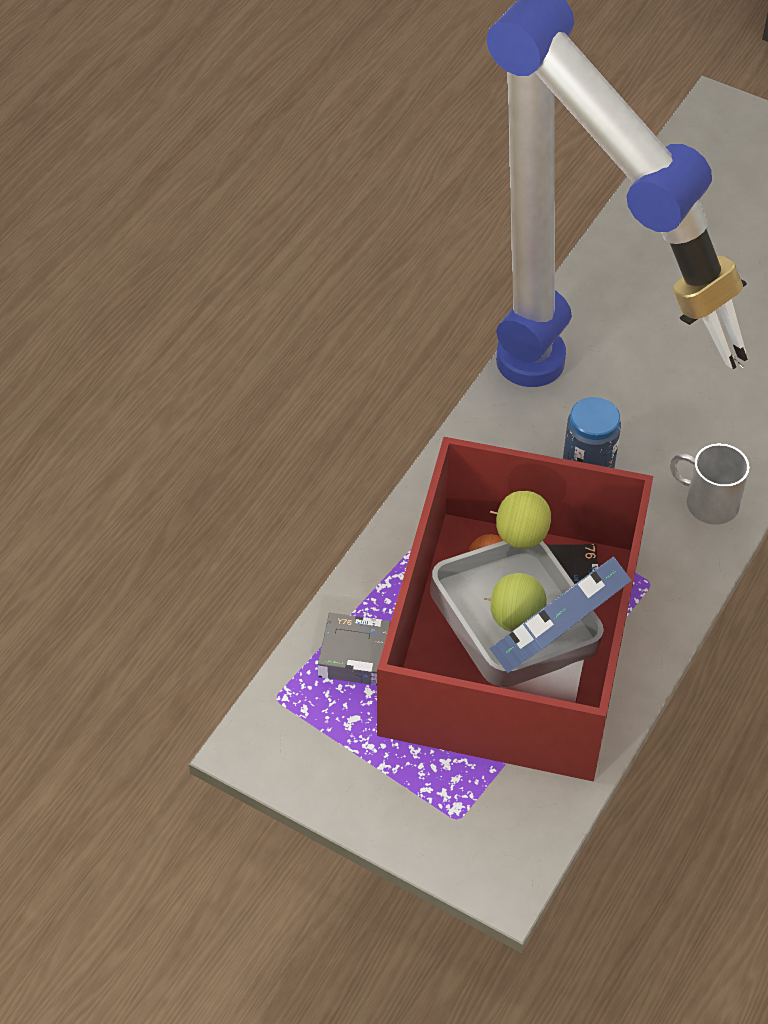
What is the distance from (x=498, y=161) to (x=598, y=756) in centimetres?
198.8

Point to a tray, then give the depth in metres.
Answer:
(476, 620), 2.670 metres

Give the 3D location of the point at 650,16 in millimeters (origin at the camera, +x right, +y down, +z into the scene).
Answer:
(618, -1150, 4533)

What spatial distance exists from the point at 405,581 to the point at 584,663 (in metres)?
0.304

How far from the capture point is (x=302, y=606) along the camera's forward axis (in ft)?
11.604

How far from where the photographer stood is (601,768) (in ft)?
8.658

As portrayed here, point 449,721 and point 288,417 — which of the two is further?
point 288,417

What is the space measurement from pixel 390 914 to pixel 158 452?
105.7 centimetres

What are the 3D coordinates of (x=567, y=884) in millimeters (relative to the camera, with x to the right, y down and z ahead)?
(301, 612, 3209)

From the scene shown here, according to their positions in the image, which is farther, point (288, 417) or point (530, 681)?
point (288, 417)

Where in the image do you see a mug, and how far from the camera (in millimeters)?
[714,482], 2928 millimeters

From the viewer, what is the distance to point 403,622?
263.0 centimetres

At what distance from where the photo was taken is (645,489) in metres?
2.710

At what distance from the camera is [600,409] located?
2.855 meters

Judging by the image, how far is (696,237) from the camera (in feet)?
8.662

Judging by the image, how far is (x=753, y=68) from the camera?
14.520 feet

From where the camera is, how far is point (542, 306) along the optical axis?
2.934m

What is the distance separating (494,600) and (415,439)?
118.0cm

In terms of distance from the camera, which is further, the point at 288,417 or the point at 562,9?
the point at 288,417
